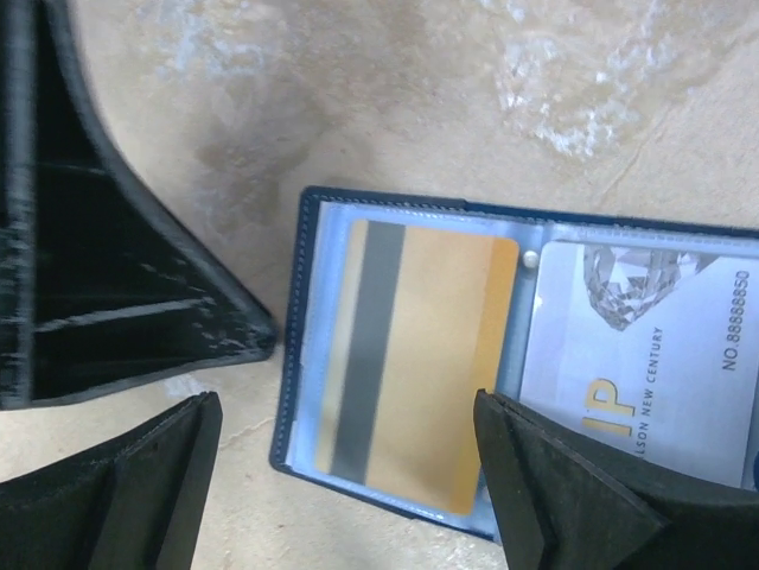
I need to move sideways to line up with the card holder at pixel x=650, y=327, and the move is 81 millimetres right.
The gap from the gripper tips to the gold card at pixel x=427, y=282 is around 43 millimetres.
